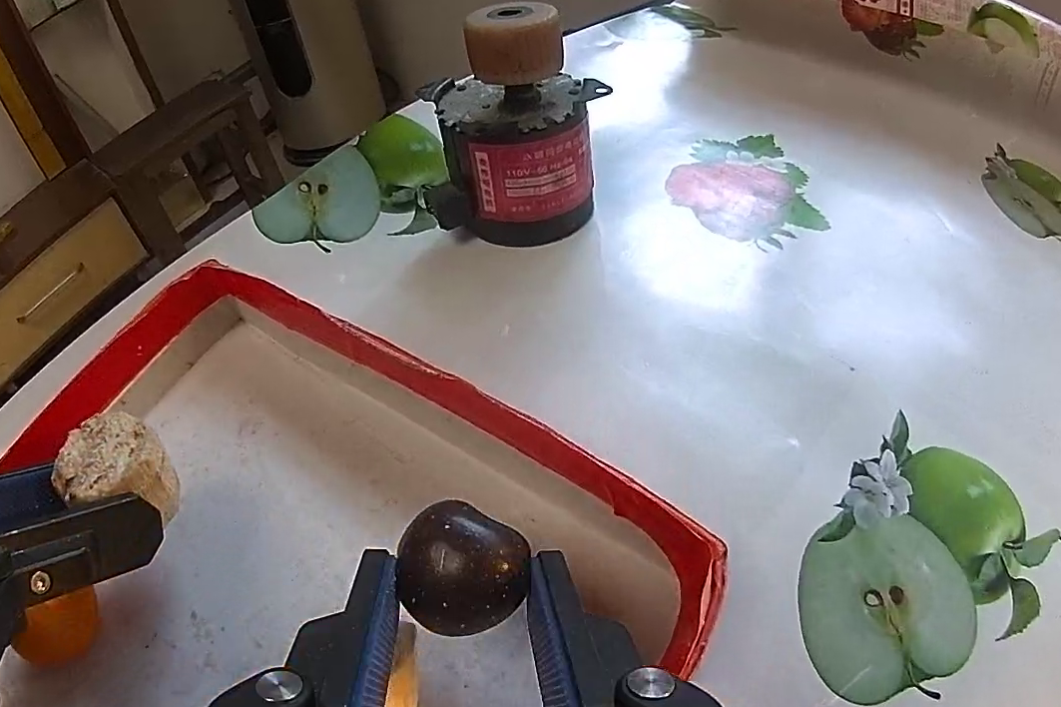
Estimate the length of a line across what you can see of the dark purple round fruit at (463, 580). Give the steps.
True size ≈ 2.8 cm
Opposite edges: (463, 501), (463, 637)
Size in pixels = 637 - 501 = 136 px
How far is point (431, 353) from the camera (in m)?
0.213
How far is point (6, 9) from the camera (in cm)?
106.5
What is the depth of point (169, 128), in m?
1.188
